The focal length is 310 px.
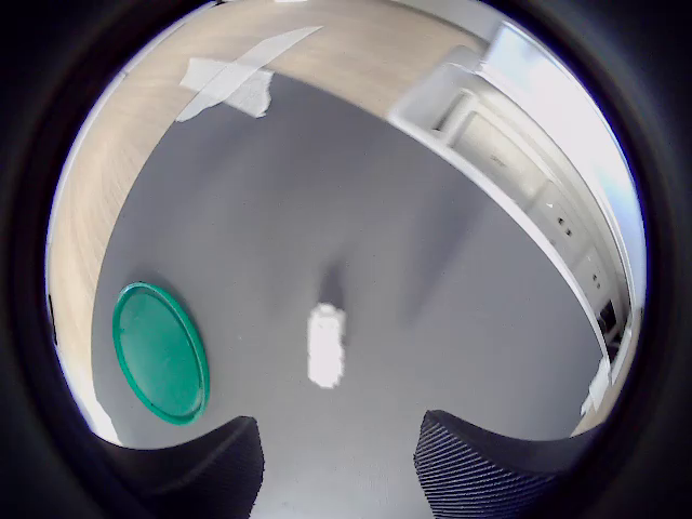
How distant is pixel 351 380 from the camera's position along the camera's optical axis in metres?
0.124

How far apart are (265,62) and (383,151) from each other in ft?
0.337

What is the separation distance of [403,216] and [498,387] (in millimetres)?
96

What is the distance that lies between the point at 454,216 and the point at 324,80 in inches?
3.87

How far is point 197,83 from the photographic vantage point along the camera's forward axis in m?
0.136

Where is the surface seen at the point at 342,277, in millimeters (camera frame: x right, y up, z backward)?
(-3, -4, -126)

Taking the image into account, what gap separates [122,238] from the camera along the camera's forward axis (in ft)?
0.434

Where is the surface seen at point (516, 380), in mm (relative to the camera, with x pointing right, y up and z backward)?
(85, -57, -120)

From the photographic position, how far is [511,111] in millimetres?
140

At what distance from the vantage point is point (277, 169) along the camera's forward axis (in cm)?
13.0

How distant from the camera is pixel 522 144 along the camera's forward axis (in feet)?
0.519

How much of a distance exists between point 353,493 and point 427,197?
164 millimetres

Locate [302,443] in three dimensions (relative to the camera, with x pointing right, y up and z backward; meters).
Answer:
(-0.023, -0.087, -0.124)

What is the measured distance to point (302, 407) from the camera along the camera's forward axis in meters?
0.125

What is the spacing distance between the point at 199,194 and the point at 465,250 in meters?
0.129

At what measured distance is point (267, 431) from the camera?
0.410ft

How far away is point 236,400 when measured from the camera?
12.6 centimetres

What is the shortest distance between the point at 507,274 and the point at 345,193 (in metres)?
0.082
